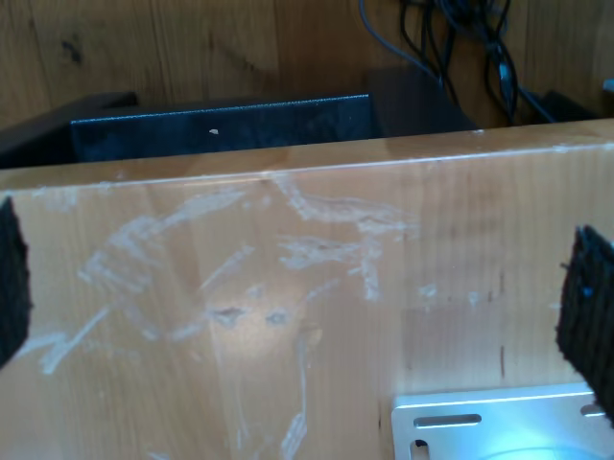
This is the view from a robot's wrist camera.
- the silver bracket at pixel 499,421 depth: 10.7 in
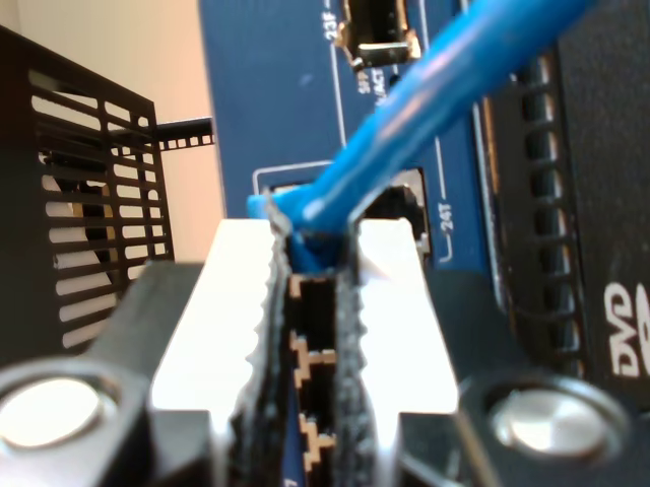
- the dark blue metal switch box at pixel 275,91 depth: 4.4 in
